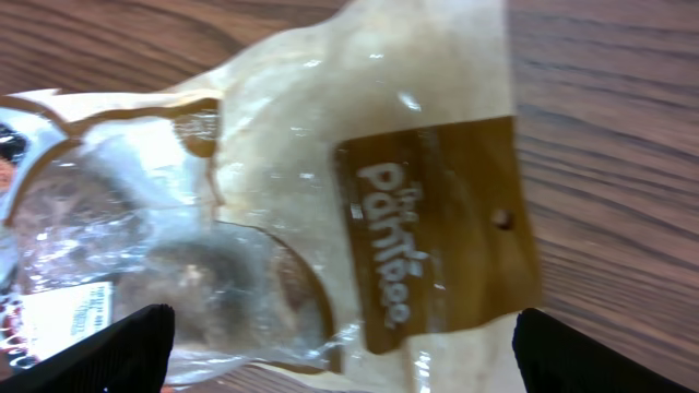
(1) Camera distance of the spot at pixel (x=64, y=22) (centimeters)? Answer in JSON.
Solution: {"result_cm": 15.0}
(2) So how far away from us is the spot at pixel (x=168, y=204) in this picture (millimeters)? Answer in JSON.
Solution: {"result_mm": 139}
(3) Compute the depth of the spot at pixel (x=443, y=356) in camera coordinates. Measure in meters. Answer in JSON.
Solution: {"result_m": 0.135}
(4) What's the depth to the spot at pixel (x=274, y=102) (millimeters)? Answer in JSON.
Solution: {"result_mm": 130}
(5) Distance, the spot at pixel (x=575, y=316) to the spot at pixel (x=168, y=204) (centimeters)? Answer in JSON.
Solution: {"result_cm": 15.9}
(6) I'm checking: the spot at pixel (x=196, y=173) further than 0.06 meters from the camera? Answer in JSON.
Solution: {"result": true}
